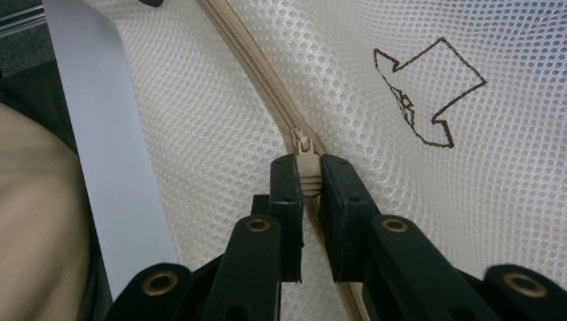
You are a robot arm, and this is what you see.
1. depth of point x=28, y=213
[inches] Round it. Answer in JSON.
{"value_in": 8}
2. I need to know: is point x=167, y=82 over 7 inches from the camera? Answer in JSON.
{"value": false}
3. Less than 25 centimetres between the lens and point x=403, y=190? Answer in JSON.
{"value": true}
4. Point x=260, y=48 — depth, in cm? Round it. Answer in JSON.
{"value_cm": 10}
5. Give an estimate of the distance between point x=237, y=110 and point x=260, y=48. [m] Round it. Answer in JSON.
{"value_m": 0.03}
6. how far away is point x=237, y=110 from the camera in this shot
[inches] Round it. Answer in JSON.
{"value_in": 5}
